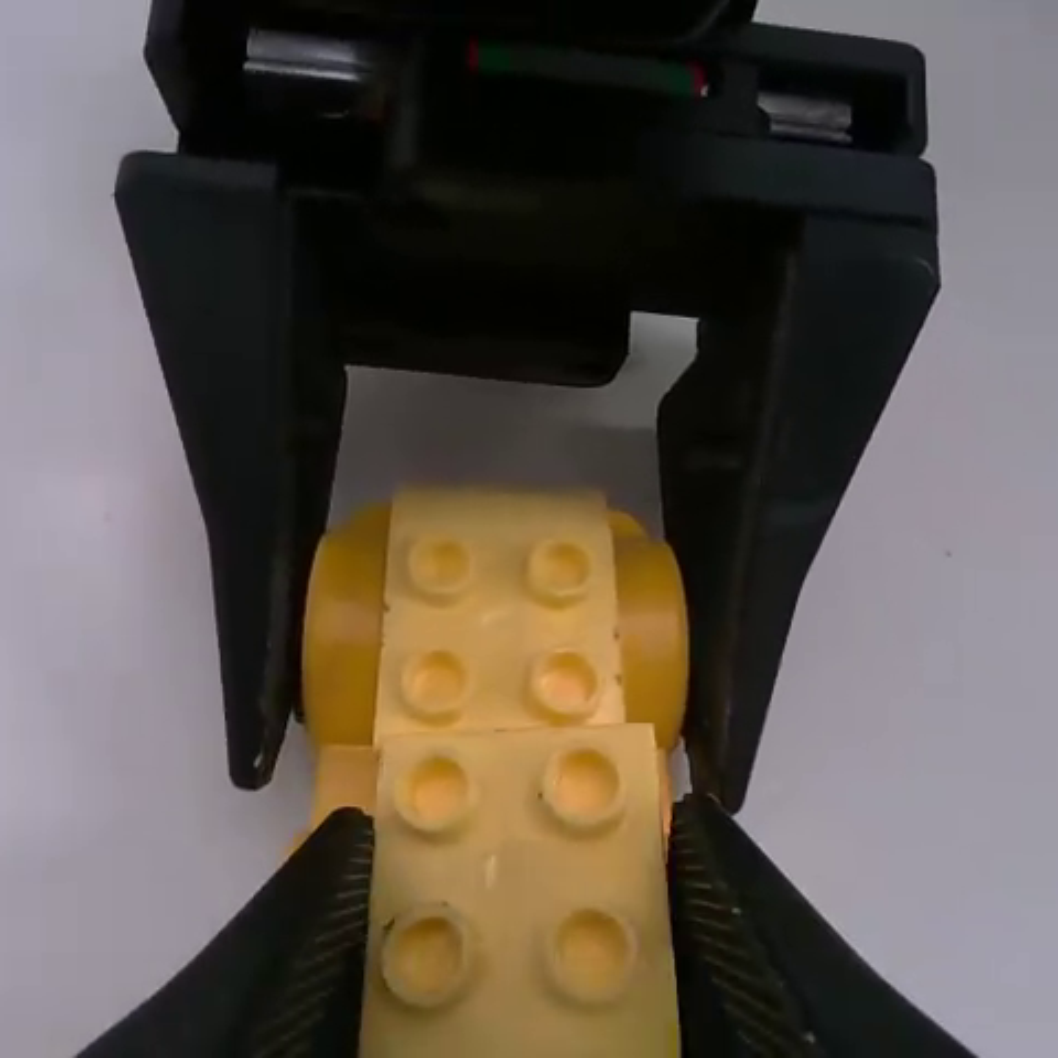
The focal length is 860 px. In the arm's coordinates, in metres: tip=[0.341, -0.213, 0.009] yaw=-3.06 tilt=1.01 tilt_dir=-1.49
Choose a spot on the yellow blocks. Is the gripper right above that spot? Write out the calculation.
Yellow blocks: at (512, 871)
Spot straight below the gripper: (523, 855)
Offset right in the picture: about -0.001 m
Offset up in the picture: about -0.001 m
Picture right, in the arm's axes = (cos(yaw), sin(yaw)) = (cos(-3.06), sin(-3.06)) = (-0.997, -0.082)
Picture up, in the arm's axes = (-sin(yaw), cos(yaw)) = (0.082, -0.997)
Move = offset right * picture right + offset up * picture up = -0.001 * (-0.997, -0.082) + (-0.001) * (0.082, -0.997) = (0.001, 0.001) m
New position = tip + move = (0.341, -0.213) + (0.001, 0.001) = (0.342, -0.212) m
Distance to move = sqrt(0.001^2 + 0.001^2) = 0.001 m
Lined up (within 0.02 m)? 0.001 < 0.02, so yes
